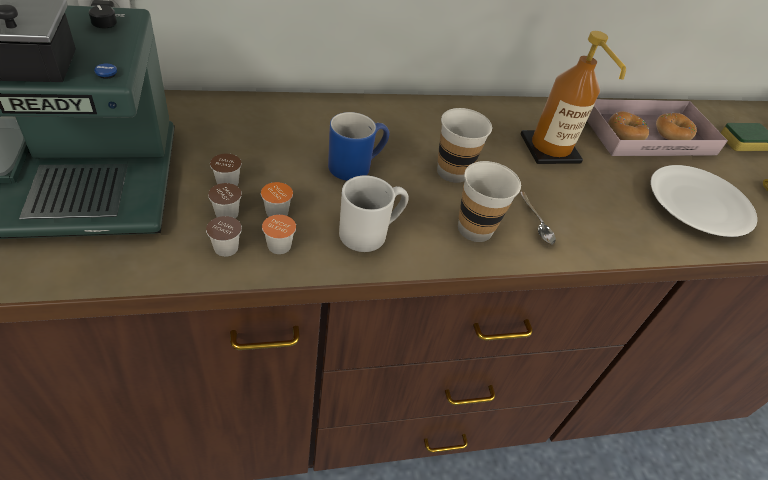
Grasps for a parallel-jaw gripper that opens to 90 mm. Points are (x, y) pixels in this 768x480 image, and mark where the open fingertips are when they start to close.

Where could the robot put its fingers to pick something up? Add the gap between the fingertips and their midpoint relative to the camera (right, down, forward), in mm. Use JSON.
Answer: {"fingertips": [[455, 195], [507, 216]], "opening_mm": 86, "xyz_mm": [152, -53, 861]}

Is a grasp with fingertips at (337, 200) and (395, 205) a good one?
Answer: Yes

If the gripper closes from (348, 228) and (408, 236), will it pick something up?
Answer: No

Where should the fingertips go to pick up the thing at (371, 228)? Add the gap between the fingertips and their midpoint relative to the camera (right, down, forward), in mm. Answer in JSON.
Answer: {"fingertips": [[337, 203], [395, 211]], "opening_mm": 90, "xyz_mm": [-27, -50, 847]}

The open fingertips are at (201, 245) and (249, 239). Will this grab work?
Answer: Yes

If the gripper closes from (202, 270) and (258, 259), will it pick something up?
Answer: No

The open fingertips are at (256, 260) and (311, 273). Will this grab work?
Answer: No

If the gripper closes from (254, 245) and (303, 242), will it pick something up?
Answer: Yes

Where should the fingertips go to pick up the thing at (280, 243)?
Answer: [[255, 240], [302, 240]]

